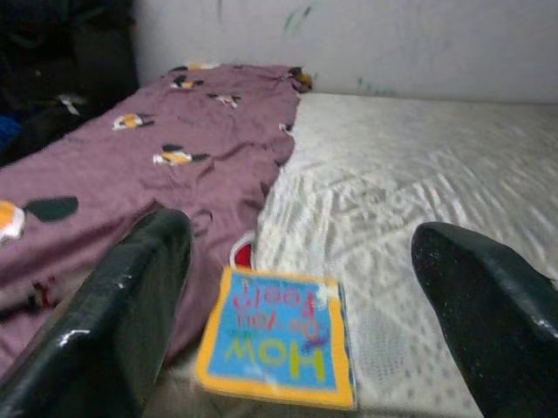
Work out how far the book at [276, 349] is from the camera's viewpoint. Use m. 0.391 m
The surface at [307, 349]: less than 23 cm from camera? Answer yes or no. no
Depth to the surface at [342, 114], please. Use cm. 119.8 cm
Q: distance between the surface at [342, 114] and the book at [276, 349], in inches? 37.8 in
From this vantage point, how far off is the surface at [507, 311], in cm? 6.2 cm
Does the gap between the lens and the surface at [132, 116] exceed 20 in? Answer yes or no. yes
